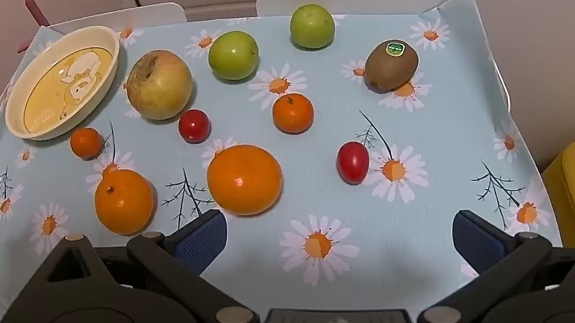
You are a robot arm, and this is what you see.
Operator: Measure the width of the kiwi from the image. (in centimeters) Just the number.
Robot: 6.3
Operator: Compute the norm of the vector from the kiwi seen at (391, 63) to the white bowl seen at (69, 78). (in centimeters) Just the number.
Robot: 43.7
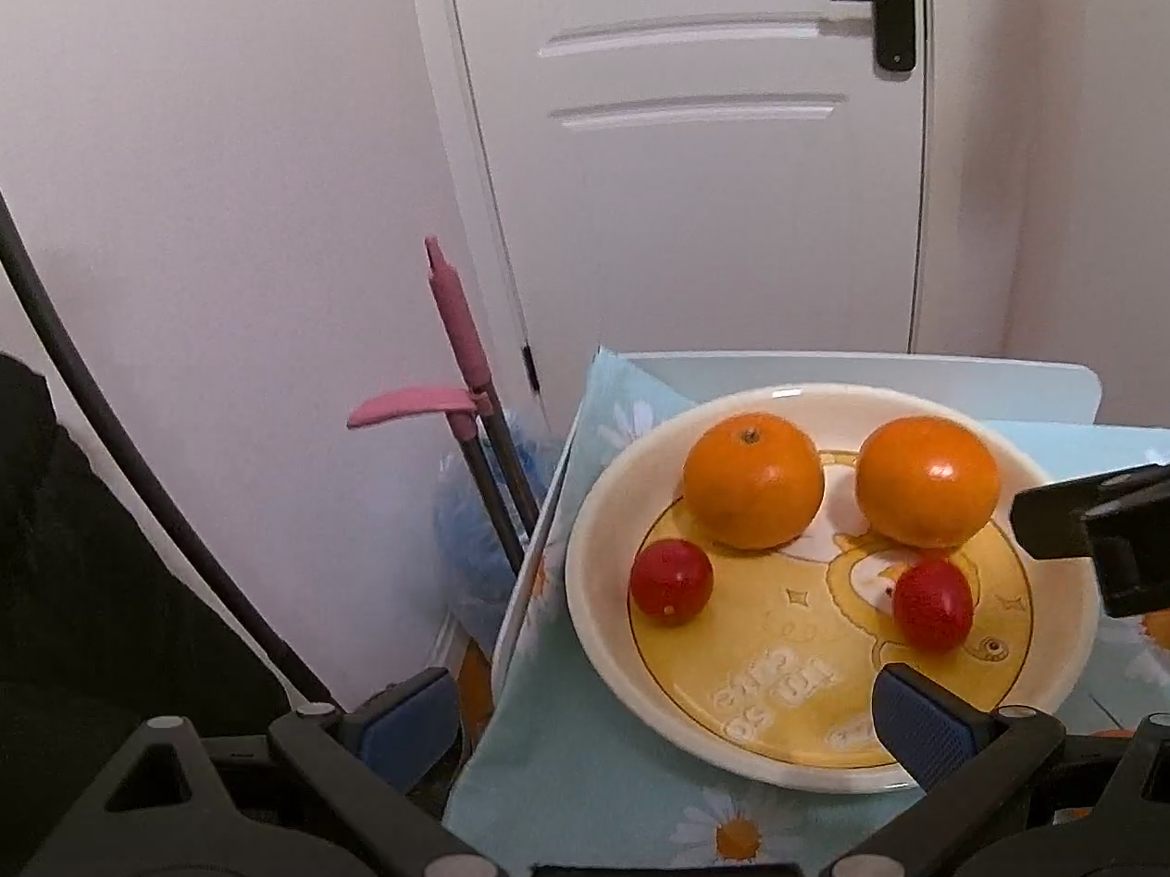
Operator: Measure the width of the small red fruit seen at (671, 580) from the image. (in centimeters) Just the number.
Robot: 3.1
Operator: Compute the norm of the vector from the small red fruit seen at (671, 580) to the cream plate seen at (764, 685). (in centimeters) Just the number.
Robot: 5.0
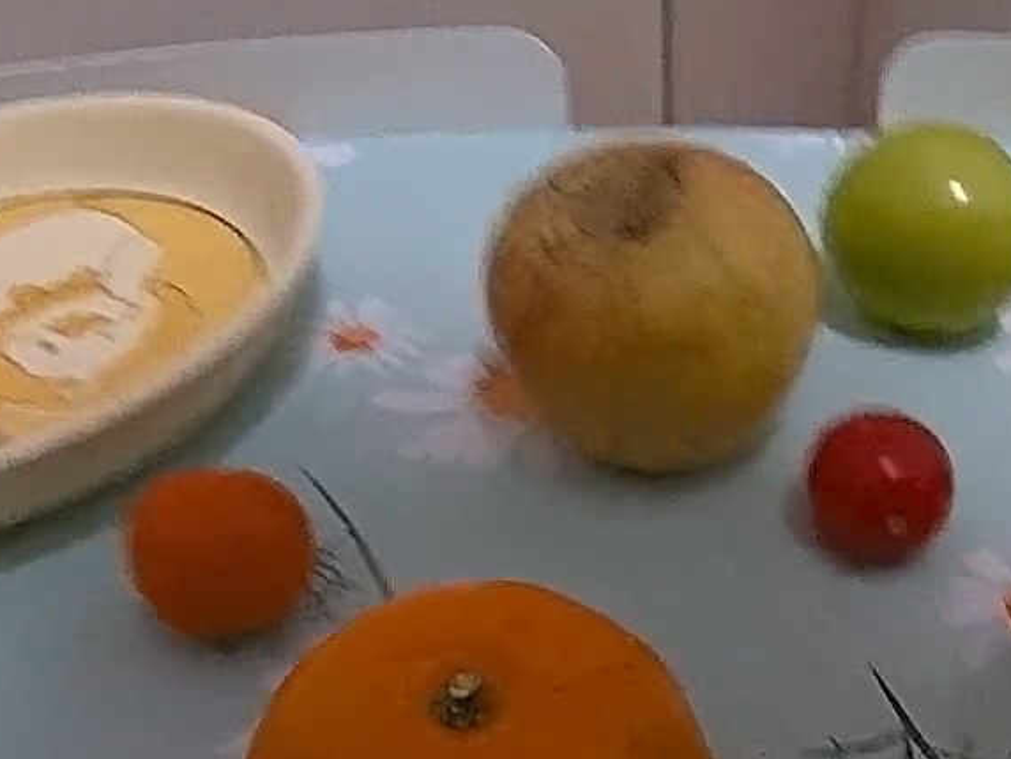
Operator: Measure the width of the big yellowish apple from the image. (in centimeters) Just the number.
Robot: 6.9
Operator: Compute the norm of the vector from the cream plate seen at (0, 308) to the big yellowish apple seen at (649, 276). (in centimeters) Just the number.
Robot: 19.8
